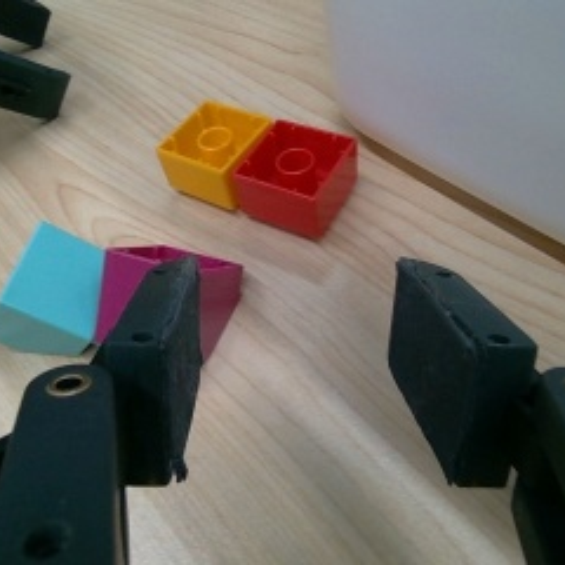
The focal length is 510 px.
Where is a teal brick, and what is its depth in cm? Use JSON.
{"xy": [43, 321], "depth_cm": 15.0}
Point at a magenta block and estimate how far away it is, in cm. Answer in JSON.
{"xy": [130, 262], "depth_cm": 14.5}
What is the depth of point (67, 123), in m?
0.246
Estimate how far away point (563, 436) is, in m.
0.062
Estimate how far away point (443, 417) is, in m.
0.082
